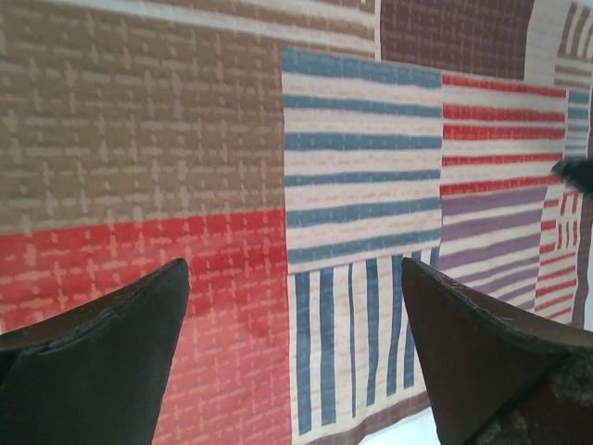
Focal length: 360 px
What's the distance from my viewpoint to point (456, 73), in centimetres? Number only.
30.7
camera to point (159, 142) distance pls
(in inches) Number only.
7.9
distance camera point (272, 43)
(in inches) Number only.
8.9
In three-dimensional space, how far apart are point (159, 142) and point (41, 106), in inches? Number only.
2.2
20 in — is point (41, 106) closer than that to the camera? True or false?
true
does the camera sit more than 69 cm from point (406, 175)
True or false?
false
